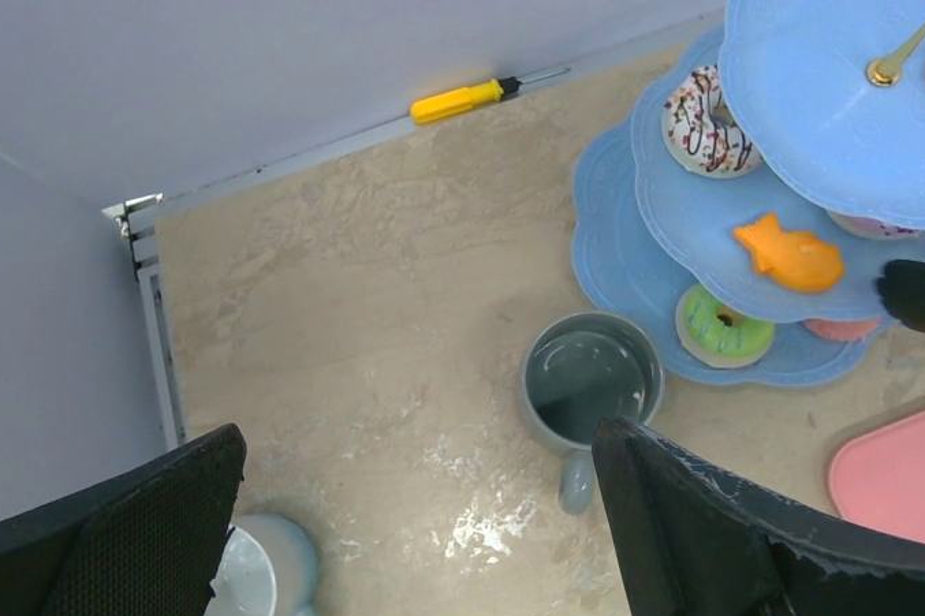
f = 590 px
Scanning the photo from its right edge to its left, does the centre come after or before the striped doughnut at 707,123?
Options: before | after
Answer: after
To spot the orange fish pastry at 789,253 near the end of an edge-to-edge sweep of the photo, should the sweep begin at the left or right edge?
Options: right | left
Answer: left
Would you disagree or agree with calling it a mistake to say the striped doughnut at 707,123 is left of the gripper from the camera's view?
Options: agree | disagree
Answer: agree
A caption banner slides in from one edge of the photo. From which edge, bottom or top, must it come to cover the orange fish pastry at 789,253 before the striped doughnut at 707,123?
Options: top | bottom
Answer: bottom
